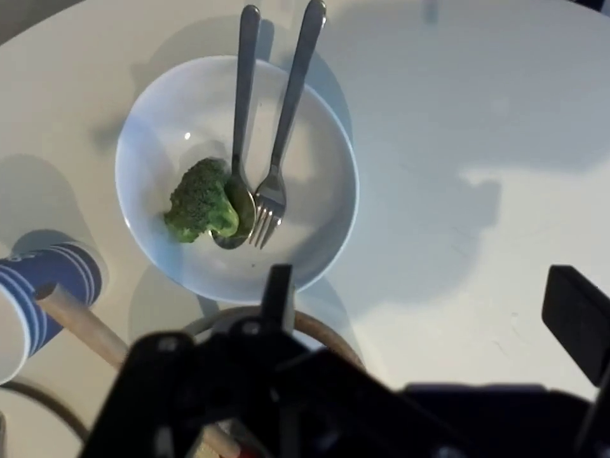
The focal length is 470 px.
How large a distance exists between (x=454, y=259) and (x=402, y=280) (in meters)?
0.046

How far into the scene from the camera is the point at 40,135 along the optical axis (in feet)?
1.355

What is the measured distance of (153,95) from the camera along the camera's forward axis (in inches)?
13.58

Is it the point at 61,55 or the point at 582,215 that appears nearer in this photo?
the point at 582,215

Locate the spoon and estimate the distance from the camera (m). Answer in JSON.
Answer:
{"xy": [243, 104], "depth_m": 0.351}

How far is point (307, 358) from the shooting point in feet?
0.316

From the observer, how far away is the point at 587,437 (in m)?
0.070

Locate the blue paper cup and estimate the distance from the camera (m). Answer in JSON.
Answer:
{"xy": [9, 312], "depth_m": 0.334}

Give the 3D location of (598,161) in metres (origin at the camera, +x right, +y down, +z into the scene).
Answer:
(0.219, -0.051, 0.338)

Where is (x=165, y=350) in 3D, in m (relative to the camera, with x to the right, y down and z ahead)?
(-0.031, 0.027, 0.106)

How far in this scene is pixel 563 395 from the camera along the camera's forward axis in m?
0.092

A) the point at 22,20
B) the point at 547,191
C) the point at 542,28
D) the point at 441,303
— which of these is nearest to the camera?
the point at 542,28

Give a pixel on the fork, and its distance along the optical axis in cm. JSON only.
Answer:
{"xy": [286, 128], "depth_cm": 35.3}

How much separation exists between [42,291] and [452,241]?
0.926 ft

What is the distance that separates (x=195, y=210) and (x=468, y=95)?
0.721 feet

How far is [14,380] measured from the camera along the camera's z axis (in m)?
0.497

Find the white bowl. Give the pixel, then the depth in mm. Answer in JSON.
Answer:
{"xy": [320, 191], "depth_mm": 379}

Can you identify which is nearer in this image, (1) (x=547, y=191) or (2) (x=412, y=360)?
(1) (x=547, y=191)

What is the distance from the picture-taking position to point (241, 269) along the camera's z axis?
409mm

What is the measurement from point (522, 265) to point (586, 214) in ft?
0.201

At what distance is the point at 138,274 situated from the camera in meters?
0.434
